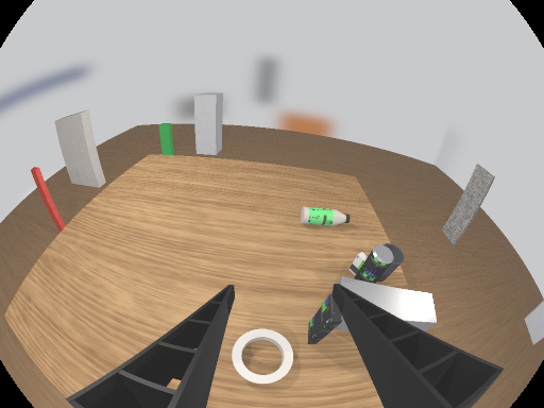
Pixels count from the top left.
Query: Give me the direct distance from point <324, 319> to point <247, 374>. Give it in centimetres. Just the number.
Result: 17
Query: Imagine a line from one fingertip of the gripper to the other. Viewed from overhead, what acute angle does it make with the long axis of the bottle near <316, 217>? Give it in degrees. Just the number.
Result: 1
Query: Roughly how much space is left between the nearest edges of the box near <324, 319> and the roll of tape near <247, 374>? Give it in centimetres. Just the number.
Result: 4
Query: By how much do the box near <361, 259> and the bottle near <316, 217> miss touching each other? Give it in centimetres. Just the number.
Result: 15
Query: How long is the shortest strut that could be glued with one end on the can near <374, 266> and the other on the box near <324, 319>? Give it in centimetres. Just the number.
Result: 13
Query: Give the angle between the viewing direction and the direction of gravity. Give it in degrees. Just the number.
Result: 55
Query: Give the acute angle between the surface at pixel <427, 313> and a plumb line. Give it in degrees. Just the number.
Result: 90
